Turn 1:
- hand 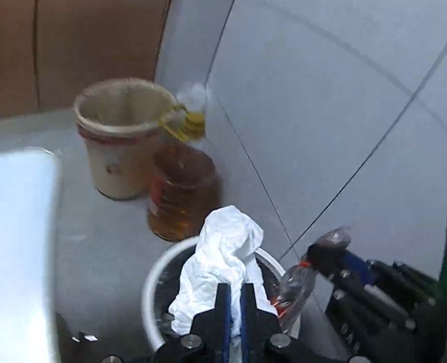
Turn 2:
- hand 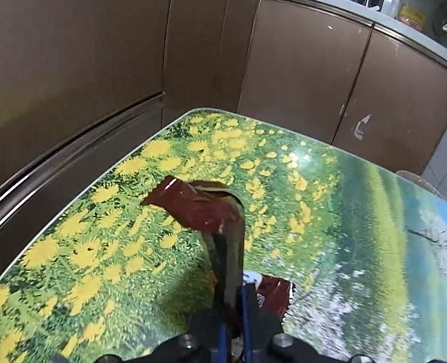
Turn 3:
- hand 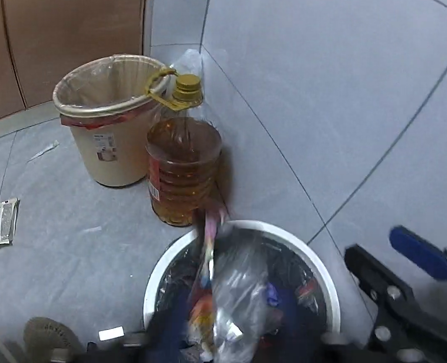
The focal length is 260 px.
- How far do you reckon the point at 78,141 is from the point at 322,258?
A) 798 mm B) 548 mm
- B)
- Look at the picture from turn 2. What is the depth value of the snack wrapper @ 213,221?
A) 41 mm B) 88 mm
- B)
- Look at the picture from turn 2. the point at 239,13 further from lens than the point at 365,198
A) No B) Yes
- B)
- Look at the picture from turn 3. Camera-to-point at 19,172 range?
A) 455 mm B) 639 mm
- B)
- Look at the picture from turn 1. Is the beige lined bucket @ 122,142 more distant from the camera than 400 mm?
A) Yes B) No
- A)
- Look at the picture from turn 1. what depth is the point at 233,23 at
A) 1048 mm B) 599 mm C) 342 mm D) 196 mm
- B)
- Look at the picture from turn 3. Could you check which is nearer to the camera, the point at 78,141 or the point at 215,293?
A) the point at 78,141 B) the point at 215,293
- B)
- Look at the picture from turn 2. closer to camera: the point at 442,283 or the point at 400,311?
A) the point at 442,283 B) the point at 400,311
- B)
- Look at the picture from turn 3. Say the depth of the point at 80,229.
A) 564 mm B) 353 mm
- A)
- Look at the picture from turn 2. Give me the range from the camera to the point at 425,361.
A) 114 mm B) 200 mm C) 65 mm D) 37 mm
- A)
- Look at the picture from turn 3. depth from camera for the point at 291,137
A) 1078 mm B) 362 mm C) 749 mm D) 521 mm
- B)
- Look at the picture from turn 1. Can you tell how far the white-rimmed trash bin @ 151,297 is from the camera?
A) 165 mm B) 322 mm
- B)
